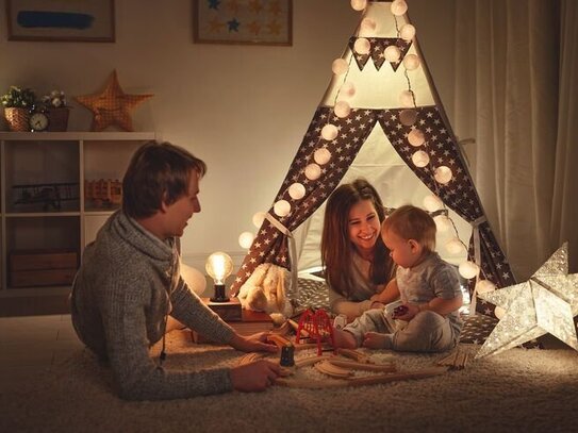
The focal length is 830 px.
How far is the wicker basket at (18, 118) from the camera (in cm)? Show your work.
Edge pixels: (4, 116), (30, 116)
Real size: about 14.0 cm
Apparent size = 30 - 4 = 26 px
Depth = focal length * real size / apparent size = 830 * 14.0 / 26 = 446.9 cm
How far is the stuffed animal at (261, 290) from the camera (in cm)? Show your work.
Edge pixels: (237, 294), (289, 294)
Real size: about 21.6 cm
Apparent size = 289 - 237 = 52 px
Depth = focal length * real size / apparent size = 830 * 21.6 / 52 = 344.8 cm
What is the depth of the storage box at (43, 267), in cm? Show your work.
Edge pixels: (7, 268), (78, 266)
Real size: about 38.3 cm
Apparent size = sqrt((78 - 7)^2 + (268 - 266)^2) = 71 px
Depth = focal length * real size / apparent size = 830 * 38.3 / 71 = 447.7 cm
